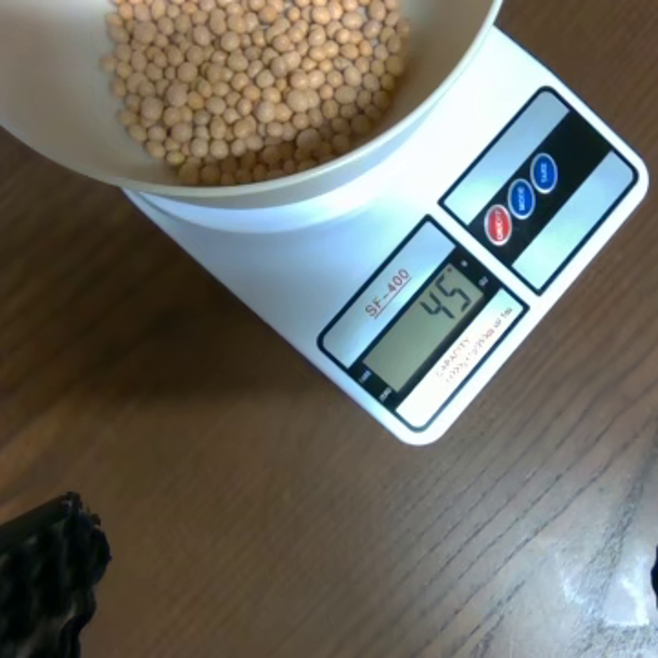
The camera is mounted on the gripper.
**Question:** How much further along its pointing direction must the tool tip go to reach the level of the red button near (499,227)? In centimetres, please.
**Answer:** 16.5 centimetres

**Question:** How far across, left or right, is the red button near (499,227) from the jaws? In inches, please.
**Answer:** 1.8 inches to the right

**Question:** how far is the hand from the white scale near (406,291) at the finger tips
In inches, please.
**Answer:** 5.9 inches

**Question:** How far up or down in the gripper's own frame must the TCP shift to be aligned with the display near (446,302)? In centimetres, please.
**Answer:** 2.3 centimetres down

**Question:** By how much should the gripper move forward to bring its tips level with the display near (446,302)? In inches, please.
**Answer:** 5.8 inches

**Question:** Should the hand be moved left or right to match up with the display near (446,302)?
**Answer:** Right

